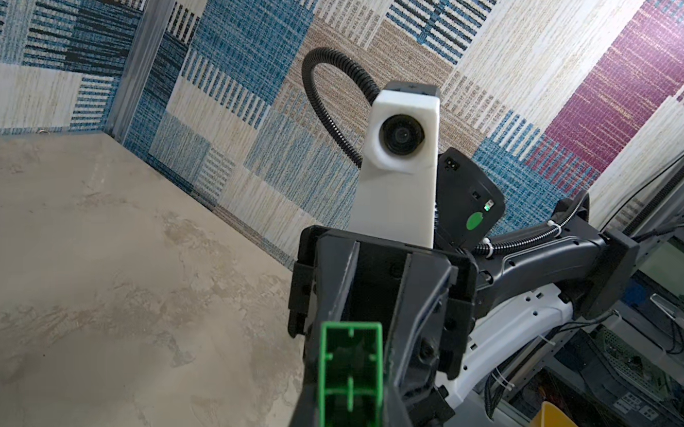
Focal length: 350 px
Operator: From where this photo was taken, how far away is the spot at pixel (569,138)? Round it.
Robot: roughly 60 cm
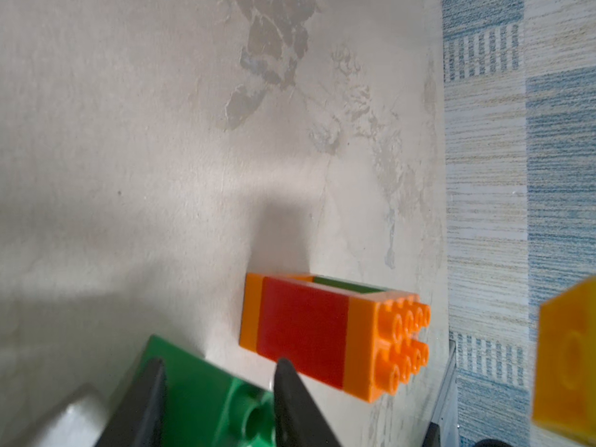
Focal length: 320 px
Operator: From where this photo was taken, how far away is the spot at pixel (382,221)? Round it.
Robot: roughly 31 cm
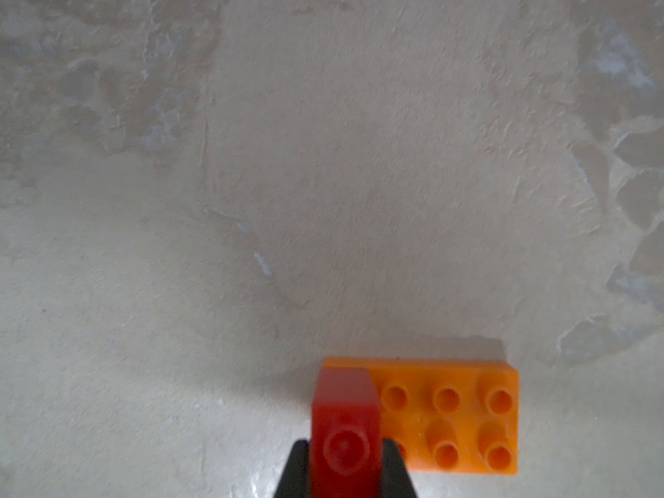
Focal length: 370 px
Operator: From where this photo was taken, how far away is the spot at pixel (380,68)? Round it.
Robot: roughly 12 cm
